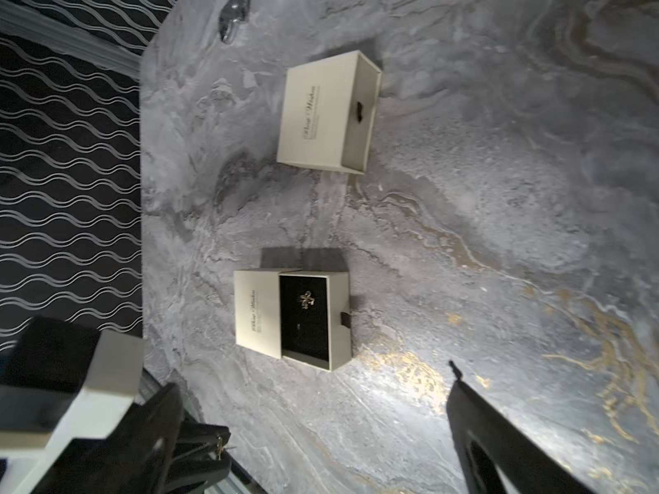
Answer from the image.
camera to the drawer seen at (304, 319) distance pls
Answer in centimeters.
~26.2cm.
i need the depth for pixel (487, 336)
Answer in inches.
~7.3in.
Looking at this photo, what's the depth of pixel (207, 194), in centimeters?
~42.5cm.
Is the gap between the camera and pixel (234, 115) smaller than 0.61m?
Yes.
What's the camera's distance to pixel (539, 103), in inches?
~6.5in.
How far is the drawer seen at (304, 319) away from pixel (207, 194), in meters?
~0.273m.
